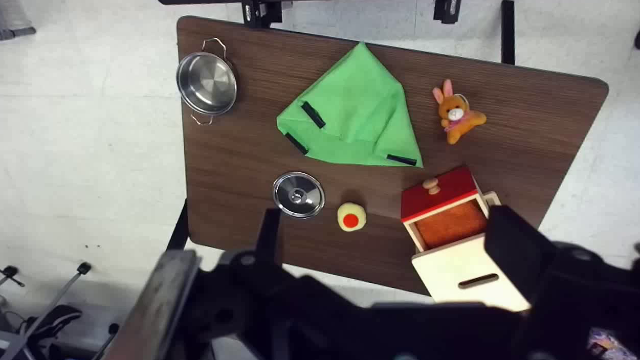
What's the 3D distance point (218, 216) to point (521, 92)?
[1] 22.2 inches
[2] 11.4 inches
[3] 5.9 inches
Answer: 1
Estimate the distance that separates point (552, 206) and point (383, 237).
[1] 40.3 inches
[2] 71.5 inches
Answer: 1
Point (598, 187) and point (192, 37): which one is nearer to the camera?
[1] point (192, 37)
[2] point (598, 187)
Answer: 1
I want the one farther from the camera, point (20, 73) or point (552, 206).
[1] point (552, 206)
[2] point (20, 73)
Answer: 2
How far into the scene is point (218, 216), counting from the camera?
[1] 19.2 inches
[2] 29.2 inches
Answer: 2
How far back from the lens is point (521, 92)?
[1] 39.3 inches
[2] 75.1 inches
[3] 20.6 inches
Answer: 3
